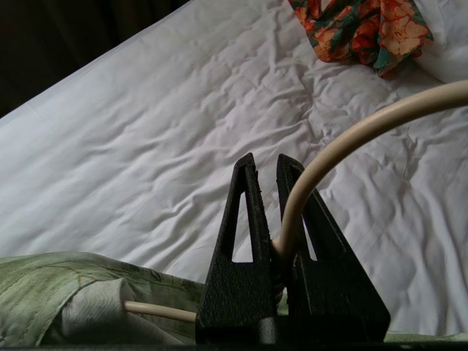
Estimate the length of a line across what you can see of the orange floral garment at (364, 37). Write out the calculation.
True span ≈ 26.0 cm
Edges: (308, 37), (432, 37)
Span in pixels = 432 - 308 = 124 px
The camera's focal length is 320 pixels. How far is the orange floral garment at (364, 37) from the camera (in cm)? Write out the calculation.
Distance = focal length · true span / span in pixels = 320 · 26.0 / 124 = 67.1 cm
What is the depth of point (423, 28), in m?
0.65
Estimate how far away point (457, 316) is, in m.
0.46
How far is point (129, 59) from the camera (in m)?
0.70
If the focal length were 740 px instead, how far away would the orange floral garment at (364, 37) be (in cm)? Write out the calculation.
Distance = focal length · true span / span in pixels = 740 · 26.0 / 124 = 155.2 cm
